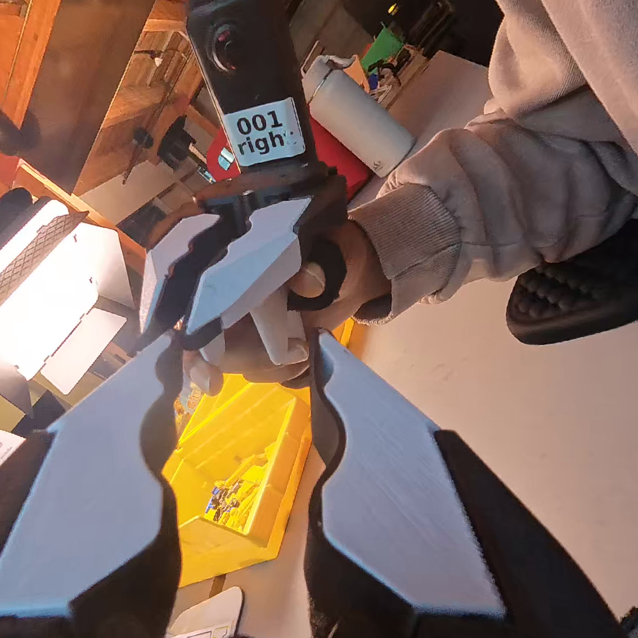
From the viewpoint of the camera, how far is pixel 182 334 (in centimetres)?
14.1

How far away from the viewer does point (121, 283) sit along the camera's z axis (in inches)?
29.54

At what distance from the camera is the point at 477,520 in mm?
76

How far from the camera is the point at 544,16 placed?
0.294 metres

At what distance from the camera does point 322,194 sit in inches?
8.47

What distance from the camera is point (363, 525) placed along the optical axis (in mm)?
72

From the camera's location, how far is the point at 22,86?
3806 mm

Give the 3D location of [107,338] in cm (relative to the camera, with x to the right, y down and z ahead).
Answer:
(-39.0, 3.9, 78.2)

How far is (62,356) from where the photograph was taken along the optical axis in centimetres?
75.3

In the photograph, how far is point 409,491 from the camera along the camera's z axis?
0.080 meters

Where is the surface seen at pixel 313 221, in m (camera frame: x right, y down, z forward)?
(-0.004, -0.037, 0.192)

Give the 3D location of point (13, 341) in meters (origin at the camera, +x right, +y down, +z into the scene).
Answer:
(-0.468, 0.035, 0.630)
